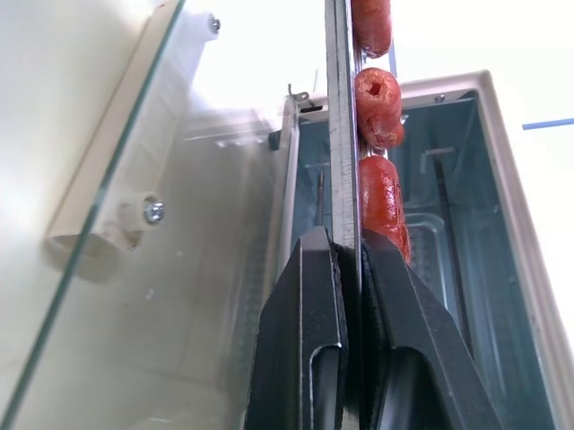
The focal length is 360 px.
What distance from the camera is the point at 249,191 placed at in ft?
0.990

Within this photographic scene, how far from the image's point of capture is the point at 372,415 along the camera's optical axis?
64 mm

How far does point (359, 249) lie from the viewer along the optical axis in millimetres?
75

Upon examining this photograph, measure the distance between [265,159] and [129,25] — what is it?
183 millimetres

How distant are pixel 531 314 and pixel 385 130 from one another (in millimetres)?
134

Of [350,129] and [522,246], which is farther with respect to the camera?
[522,246]

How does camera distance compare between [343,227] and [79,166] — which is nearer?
[343,227]

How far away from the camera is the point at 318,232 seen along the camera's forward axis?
86mm

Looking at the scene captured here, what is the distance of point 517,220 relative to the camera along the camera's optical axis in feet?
0.647

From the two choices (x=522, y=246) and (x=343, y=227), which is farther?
(x=522, y=246)

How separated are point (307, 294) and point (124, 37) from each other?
16.8 cm

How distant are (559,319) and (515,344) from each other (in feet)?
0.162

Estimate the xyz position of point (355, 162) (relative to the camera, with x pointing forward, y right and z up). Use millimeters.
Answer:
(79, 16, 12)

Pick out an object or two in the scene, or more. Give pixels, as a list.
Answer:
- door (108,179)

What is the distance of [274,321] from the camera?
0.062 meters

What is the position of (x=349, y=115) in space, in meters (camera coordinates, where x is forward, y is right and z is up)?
(0.083, 0.016, 0.024)

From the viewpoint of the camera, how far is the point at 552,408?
160 mm

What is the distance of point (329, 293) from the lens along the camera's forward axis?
0.211 ft
